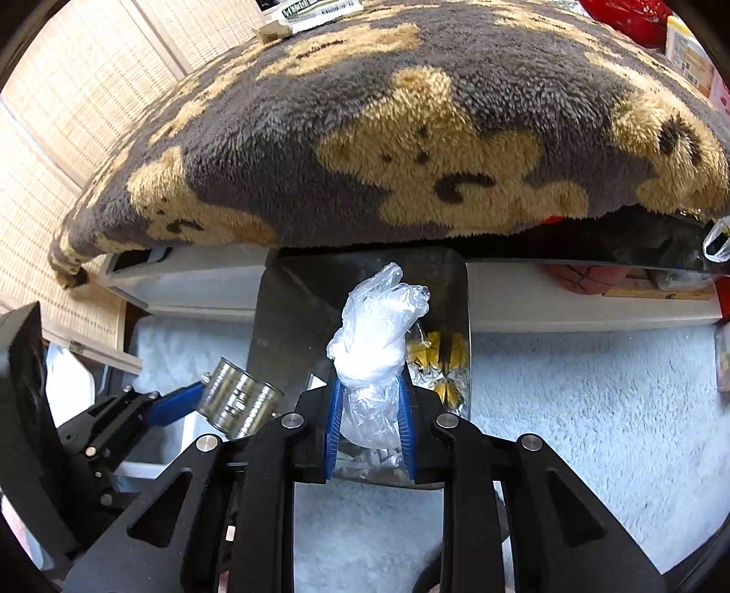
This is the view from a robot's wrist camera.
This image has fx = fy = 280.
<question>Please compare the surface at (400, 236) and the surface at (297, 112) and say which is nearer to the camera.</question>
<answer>The surface at (297, 112).</answer>
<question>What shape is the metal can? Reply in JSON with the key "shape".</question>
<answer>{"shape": "cylindrical"}</answer>
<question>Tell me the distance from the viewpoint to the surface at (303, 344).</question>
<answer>23.6 centimetres.</answer>
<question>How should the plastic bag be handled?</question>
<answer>Pinch it gently, then release.</answer>
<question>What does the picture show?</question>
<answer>A black gripper holds a crumpled clear plastic bag over a dark bin on a pale carpet, beside a fuzzy grey and tan bear-patterned blanket.</answer>
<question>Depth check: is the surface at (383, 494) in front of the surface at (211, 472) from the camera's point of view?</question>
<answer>No.</answer>
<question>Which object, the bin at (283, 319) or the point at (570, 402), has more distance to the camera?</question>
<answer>The point at (570, 402).</answer>
